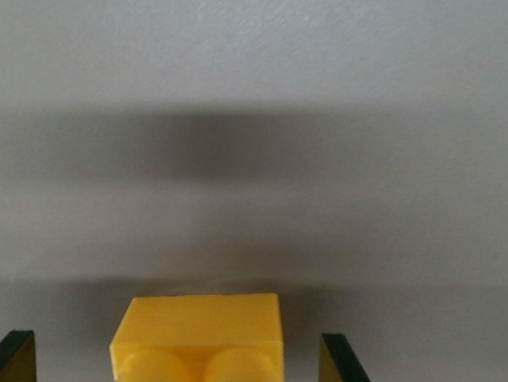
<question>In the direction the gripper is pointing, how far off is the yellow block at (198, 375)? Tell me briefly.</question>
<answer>0.5 cm forward.</answer>
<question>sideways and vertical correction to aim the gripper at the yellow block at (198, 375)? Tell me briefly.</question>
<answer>Shift it 0.6 cm right and 1.4 cm down.</answer>
